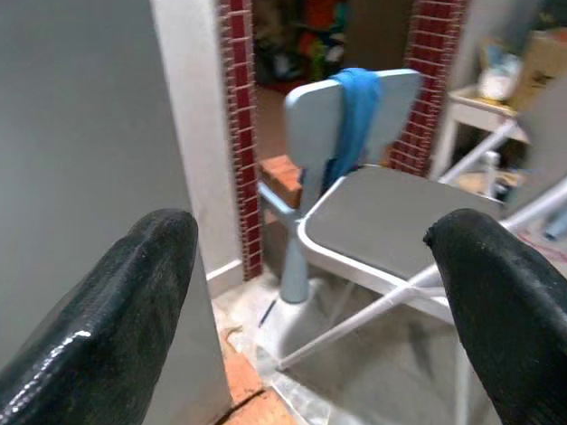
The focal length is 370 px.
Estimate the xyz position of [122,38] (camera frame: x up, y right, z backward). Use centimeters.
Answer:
(13.1, -12.1, -27.0)

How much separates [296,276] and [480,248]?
0.983 metres

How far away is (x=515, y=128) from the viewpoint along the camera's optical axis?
0.778 m

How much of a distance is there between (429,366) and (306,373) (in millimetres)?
311

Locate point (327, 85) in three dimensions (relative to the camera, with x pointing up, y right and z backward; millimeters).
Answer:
(257, 90, -728)

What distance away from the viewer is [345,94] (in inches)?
29.51

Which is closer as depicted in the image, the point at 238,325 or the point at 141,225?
the point at 141,225

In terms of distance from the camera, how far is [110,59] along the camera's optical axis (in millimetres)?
270

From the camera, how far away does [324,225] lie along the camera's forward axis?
723 mm

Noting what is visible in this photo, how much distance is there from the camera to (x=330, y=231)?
70.8cm

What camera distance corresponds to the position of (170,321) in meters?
0.083

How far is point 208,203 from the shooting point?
36.91 inches

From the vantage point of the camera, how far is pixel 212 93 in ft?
2.648

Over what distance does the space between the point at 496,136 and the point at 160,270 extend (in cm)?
90.8

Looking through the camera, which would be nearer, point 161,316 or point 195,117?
point 161,316

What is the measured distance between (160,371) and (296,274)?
0.974 meters

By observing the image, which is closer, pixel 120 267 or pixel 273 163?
pixel 120 267

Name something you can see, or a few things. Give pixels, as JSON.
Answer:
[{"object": "chair", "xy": [376, 203]}]
